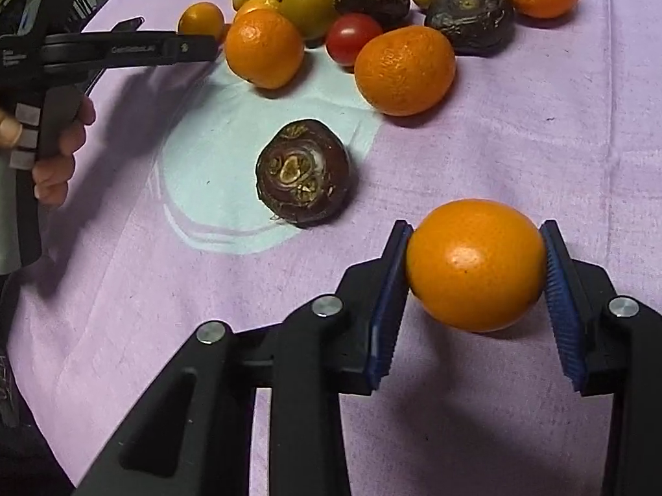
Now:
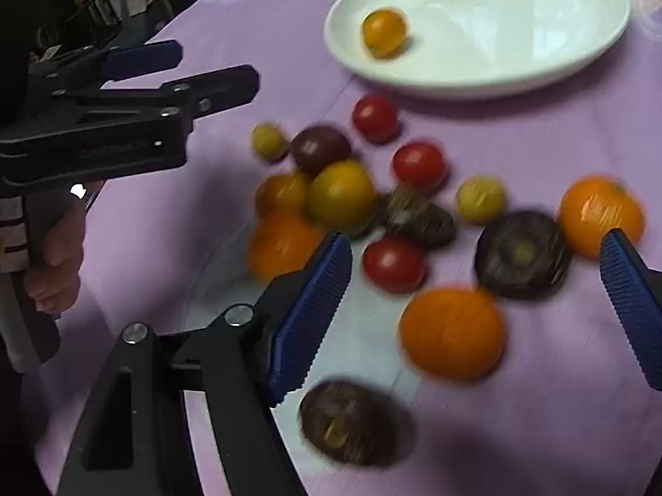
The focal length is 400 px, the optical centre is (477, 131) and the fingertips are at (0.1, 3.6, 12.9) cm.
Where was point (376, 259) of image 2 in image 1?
[337, 31]
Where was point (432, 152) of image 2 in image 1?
out of view
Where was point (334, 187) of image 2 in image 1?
out of view
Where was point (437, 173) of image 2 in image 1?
out of view
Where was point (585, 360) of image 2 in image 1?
[535, 97]
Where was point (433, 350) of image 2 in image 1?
[387, 76]
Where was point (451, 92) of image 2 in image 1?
out of view
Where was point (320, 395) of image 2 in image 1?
[278, 139]
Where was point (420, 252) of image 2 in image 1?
[378, 27]
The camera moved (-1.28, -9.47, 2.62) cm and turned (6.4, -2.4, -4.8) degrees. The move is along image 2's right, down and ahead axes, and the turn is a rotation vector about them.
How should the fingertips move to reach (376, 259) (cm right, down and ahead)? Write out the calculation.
Same point in image 1: (337, 31)
Lens distortion: too large to triangulate
Depth: about 17.4 cm
Right of the camera: about -4.6 cm
Down from the camera: about 5.9 cm
From the fingertips = (right, down, depth) - fingertips = (-4.6, 5.9, 17.4) - (0.1, 3.6, 12.9) = (-4.7, 2.3, 4.5) cm
Would closing now pinch that exact spot? no
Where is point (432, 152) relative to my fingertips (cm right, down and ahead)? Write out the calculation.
Same point in image 1: out of view, so can't triangulate
Depth: about 21.6 cm
Right of the camera = (x - centre x) * depth / focal length = (432 - 477) * 21.6 / 400 = -2.4 cm
Down from the camera = (y - centre y) * depth / focal length = (152 - 131) * 21.6 / 400 = 1.1 cm
From the fingertips = (right, down, depth) - fingertips = (-2.4, 1.1, 21.6) - (0.1, 3.6, 12.9) = (-2.5, -2.5, 8.7) cm
Would closing now pinch that exact spot? no
